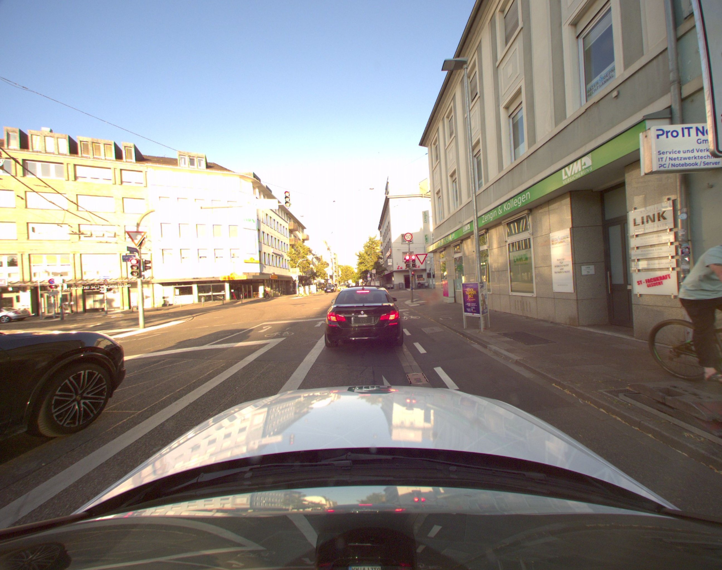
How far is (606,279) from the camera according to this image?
21.1ft

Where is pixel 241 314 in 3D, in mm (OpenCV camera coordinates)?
(-7375, 1832, 15941)

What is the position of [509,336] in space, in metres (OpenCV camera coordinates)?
(3.27, 1.19, 6.16)

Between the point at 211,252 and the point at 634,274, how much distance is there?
37811mm

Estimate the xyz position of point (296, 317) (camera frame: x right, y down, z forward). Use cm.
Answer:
(-332, 161, 1289)

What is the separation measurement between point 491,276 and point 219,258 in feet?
119

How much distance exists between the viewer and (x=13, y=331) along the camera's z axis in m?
2.78

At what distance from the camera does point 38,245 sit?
2739cm

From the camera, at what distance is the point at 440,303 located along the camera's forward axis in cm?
1523

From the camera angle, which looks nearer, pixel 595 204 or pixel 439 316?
pixel 595 204

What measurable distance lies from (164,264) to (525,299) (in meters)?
36.9

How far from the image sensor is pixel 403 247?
47.0m

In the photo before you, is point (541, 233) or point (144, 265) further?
point (144, 265)

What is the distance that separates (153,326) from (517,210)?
16019mm

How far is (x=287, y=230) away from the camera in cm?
5298

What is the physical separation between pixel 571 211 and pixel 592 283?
1.78 m

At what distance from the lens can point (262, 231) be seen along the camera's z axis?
3952 centimetres

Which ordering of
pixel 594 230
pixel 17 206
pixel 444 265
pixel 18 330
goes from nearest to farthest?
pixel 18 330 → pixel 594 230 → pixel 444 265 → pixel 17 206

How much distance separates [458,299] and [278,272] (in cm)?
3703

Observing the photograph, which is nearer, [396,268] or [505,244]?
[505,244]

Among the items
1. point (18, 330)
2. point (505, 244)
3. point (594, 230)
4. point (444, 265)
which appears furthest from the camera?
point (444, 265)

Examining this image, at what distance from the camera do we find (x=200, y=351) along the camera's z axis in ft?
21.3

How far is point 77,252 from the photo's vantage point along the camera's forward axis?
28669 mm
